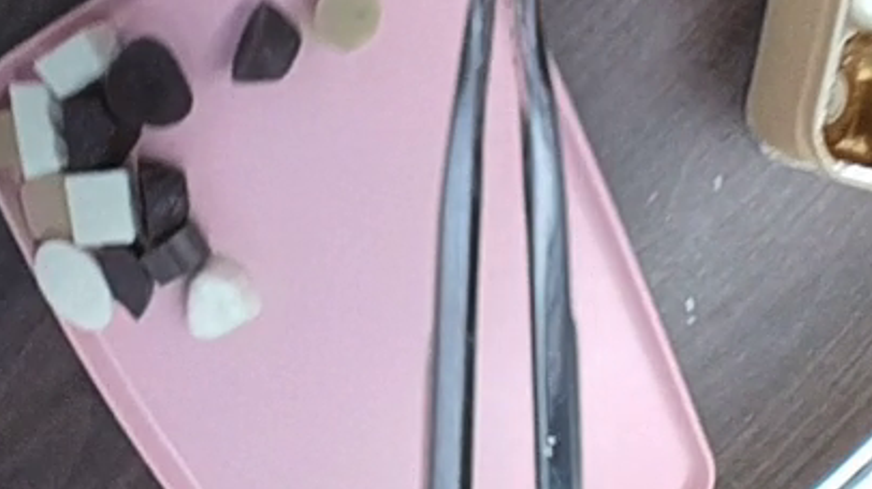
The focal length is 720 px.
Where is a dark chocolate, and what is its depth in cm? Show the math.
Position in the image: (267, 50)
Opposite edges: (254, 81), (281, 14)
Size in the image = sqrt((281 - 254)^2 + (81 - 14)^2) = 72 px
Actual size ≈ 2.5 cm
Depth = focal length * actual size / size in the image = 720 * 2.5 / 72 = 25.0 cm
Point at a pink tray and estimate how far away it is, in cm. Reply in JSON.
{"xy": [282, 430], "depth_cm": 28.2}
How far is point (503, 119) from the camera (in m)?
0.263
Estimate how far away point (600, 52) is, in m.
0.262
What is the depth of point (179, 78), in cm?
23.6
